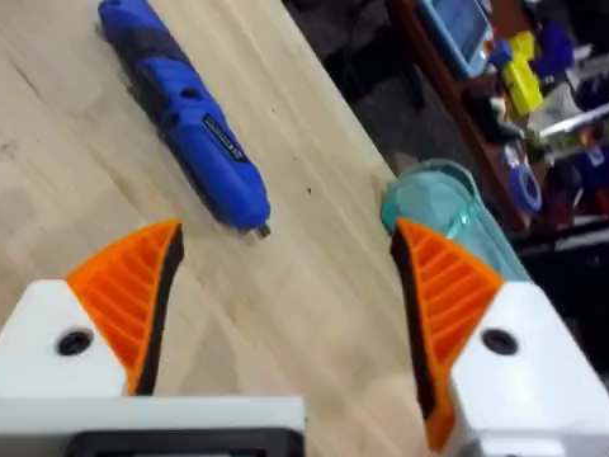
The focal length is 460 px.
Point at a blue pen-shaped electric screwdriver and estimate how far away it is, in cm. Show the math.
Pixel: (182, 108)
Edge pixels: (159, 134), (214, 98)
Apparent size = sqrt((214 - 159)^2 + (134 - 98)^2) = 66 px
Real size: about 2.8 cm
Depth = focal length * real size / apparent size = 460 * 2.8 / 66 = 19.5 cm
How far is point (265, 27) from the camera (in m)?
0.23
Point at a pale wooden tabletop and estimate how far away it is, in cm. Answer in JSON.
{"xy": [15, 191], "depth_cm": 15.9}
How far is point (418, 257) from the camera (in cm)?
15.7
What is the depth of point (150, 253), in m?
0.16
